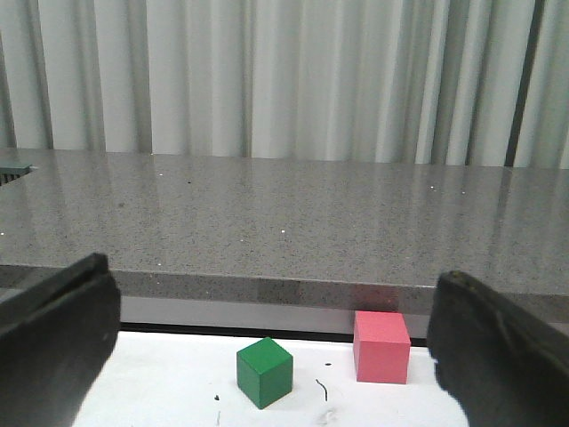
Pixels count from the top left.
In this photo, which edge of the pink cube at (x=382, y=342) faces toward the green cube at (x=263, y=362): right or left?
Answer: Left
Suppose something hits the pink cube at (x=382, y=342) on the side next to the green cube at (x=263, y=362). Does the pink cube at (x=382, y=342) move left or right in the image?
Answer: Right
